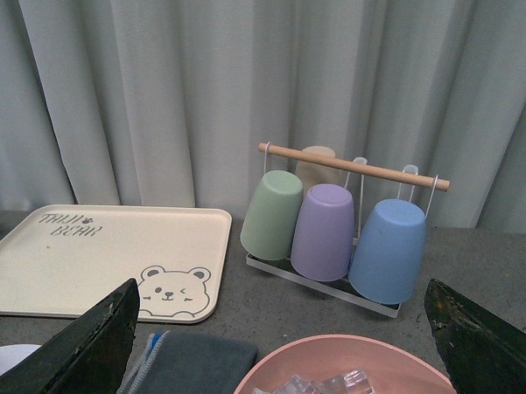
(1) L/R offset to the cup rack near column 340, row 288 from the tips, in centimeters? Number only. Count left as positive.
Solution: -11.9
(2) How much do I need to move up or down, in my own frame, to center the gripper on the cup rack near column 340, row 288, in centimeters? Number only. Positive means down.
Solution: 26.2
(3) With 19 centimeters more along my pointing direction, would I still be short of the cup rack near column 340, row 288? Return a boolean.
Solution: True
